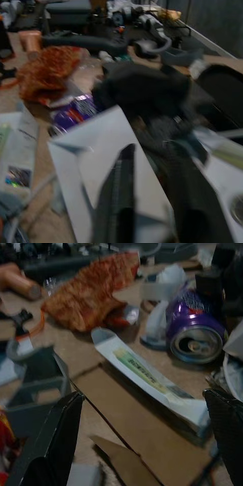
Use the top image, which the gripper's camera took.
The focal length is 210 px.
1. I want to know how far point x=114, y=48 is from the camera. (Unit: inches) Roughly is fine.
Estimated at 18 inches.
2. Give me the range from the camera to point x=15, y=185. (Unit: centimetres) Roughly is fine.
21 centimetres or so.
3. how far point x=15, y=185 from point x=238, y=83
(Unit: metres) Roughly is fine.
Roughly 0.28 metres.
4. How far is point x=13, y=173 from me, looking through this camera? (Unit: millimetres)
Its depth is about 220 millimetres.
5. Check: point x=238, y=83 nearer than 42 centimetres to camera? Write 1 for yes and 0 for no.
1
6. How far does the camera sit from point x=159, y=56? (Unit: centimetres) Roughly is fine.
Roughly 50 centimetres from the viewpoint.
